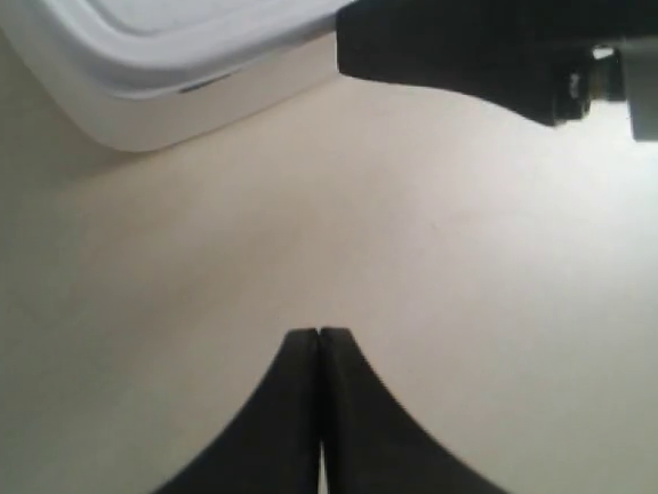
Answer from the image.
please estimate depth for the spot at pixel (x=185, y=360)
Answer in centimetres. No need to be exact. 19 cm
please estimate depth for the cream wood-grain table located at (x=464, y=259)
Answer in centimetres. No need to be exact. 25 cm
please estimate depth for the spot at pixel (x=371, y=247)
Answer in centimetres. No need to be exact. 23 cm
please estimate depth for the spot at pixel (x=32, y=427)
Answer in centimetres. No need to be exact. 17 cm
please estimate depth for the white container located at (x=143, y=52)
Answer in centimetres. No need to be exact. 13 cm
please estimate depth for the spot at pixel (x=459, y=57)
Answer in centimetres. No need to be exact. 13 cm
